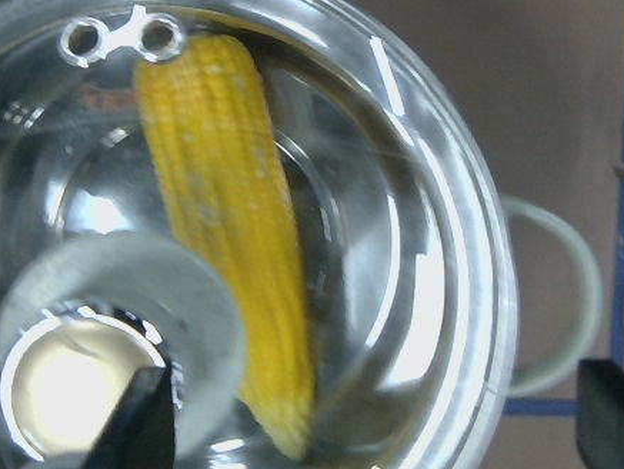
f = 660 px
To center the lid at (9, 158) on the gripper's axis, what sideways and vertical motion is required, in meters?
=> It's 0.146 m to the left and 0.035 m up.
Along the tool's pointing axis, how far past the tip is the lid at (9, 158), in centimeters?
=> Around 12.8 cm forward.
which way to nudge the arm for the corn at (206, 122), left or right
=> The corn at (206, 122)? left.
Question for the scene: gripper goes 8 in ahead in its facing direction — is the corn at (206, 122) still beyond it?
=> No.
